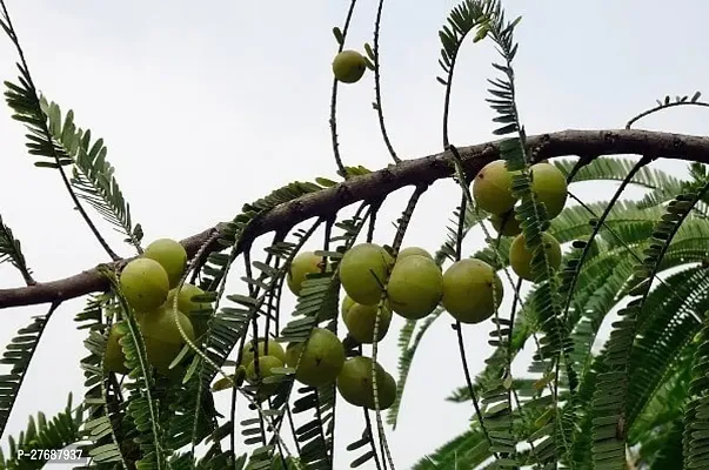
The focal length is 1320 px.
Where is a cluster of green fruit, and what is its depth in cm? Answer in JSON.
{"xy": [416, 286], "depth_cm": 60.6}
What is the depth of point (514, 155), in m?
0.617
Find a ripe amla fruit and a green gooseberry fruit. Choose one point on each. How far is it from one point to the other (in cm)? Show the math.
Ripe amla fruit: at (164, 337), depth: about 62.1 cm
Green gooseberry fruit: at (472, 290), depth: about 61.5 cm
Gap across the image: about 14.6 cm
Depth gap = 62.1 - 61.5 = 0.6 cm
Distance = sqrt(gap across the image^2 + depth gap^2) = sqrt(14.6^2 + 0.6^2) = 14.6 cm
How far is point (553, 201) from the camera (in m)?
0.635
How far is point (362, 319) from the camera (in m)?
0.643
